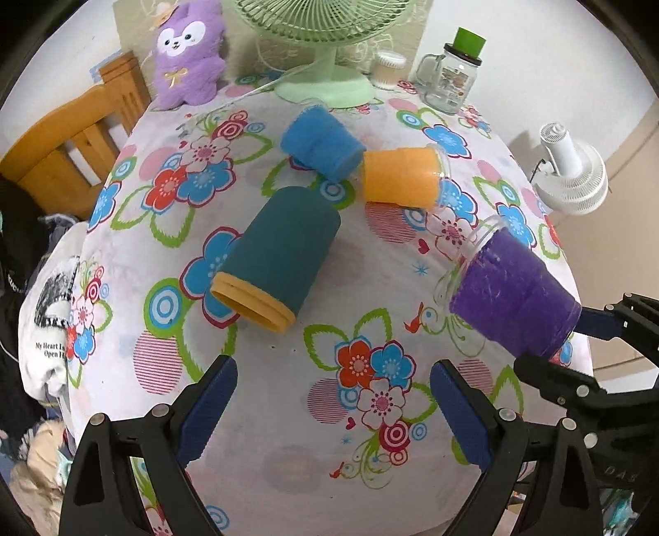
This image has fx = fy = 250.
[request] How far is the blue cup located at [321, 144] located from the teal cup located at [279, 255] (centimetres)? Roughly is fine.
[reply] 13 cm
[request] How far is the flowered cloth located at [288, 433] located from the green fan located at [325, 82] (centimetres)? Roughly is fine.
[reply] 49 cm
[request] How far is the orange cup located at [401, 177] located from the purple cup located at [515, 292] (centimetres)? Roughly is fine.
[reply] 15 cm
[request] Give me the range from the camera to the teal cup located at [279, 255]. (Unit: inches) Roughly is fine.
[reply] 7 in
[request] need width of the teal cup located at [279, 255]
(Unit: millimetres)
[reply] 65 mm
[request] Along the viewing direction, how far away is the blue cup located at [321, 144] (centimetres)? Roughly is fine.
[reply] 22 cm
